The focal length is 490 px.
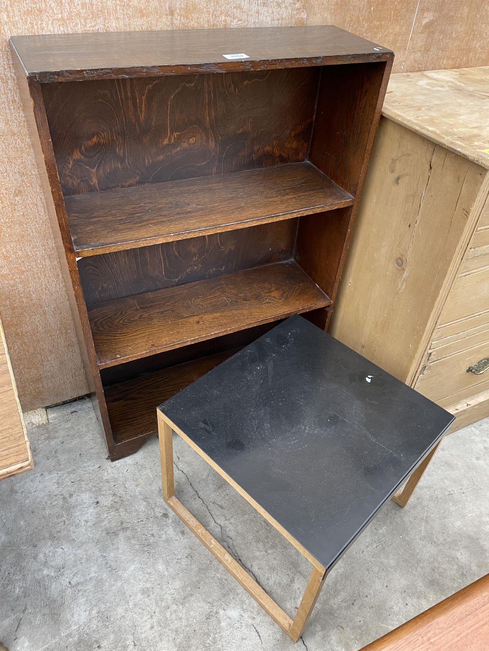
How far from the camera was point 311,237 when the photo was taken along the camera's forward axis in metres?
1.77

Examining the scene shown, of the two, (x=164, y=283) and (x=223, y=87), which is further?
(x=164, y=283)

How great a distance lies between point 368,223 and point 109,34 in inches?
35.3

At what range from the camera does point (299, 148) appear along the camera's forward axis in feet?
5.34

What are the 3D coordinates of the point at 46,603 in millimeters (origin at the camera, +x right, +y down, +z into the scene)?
(-578, 813, 1421)

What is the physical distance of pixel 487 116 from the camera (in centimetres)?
138

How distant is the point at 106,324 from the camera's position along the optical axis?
1581 millimetres

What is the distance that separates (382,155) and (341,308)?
1.89ft

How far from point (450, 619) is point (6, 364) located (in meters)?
0.99

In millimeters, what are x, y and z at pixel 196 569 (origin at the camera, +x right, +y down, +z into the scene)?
(-149, 761, 1517)

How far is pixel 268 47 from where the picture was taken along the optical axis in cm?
120

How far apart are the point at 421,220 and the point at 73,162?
97 cm

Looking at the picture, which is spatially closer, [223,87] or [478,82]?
[223,87]

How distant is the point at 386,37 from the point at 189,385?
1276 mm

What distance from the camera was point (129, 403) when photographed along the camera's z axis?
6.01 feet

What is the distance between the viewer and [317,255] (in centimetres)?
176

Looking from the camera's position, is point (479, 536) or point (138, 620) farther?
point (479, 536)

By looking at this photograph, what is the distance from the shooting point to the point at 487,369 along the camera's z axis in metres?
1.84

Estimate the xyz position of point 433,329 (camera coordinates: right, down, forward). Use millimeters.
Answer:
(573, 13, 1477)

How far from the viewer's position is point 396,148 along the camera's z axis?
1368 millimetres

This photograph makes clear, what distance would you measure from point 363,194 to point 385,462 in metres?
0.81
